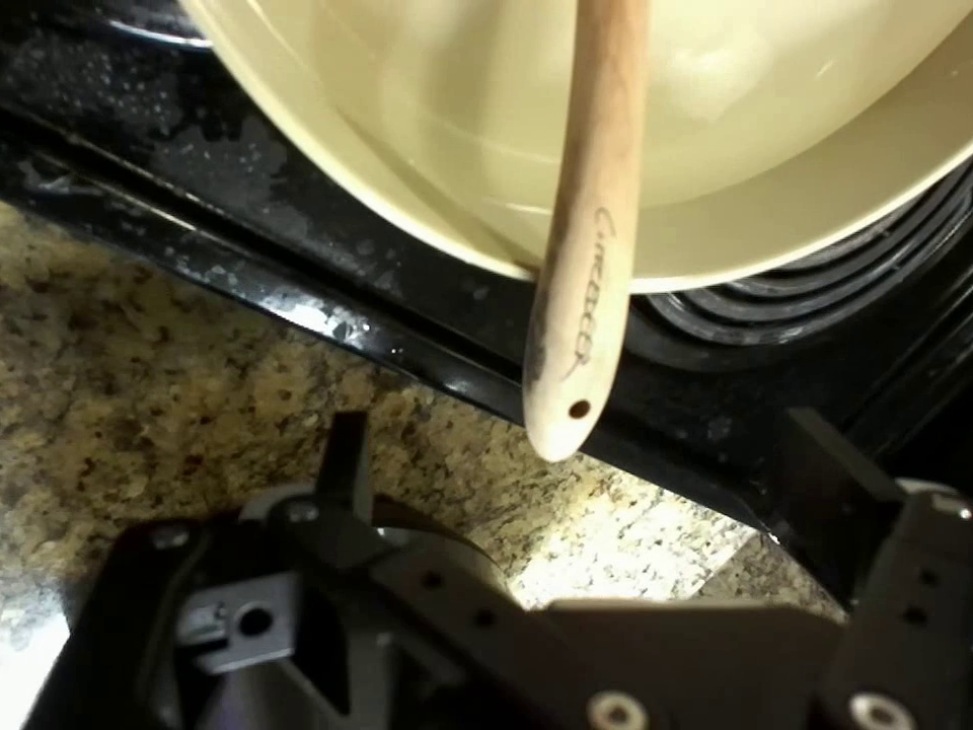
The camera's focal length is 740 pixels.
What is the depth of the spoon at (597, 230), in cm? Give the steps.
Physical size: about 1.9 cm
Endpoints: (551, 223), (634, 236)
Size in pixels = sqrt((634 - 551)^2 + (236 - 223)^2) = 84 px
Depth = focal length * physical size / size in pixels = 740 * 1.9 / 84 = 16.7 cm
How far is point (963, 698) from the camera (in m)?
0.072
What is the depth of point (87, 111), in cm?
19.2
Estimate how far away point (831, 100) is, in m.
0.234
